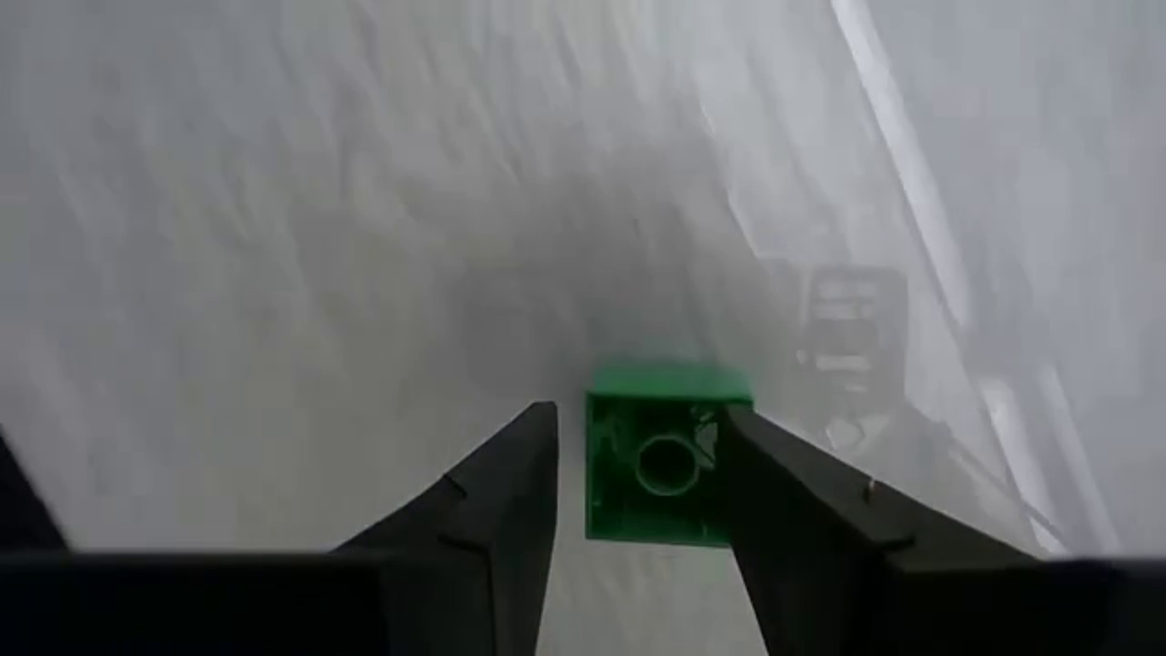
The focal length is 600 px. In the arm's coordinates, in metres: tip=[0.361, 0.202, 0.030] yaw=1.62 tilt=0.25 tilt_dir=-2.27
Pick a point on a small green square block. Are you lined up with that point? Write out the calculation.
Small green square block: pixel (664, 454)
Spot straight below the gripper: (643, 414)
Offset right in the picture ≈ 0.005 m
Offset up in the picture ≈ -0.008 m
Picture right, in the arm's axes = (cos(yaw), sin(yaw)) = (cos(1.62), sin(1.62)) = (-0.049, 0.999)
Picture up, in the arm's axes = (-sin(yaw), cos(yaw)) = (-0.999, -0.049)
Move = offset right × picture right + offset up × picture up = 0.005 × (-0.049, 0.999) + (-0.008) × (-0.999, -0.049) = (0.008, 0.005) m
Target = tip + move = (0.361, 0.202) + (0.008, 0.005) = (0.369, 0.207) m
Distance to move = √(0.008² + 0.005²) = 0.009 m
Lined up (within 0.02 m)? 0.009 < 0.02, so yes
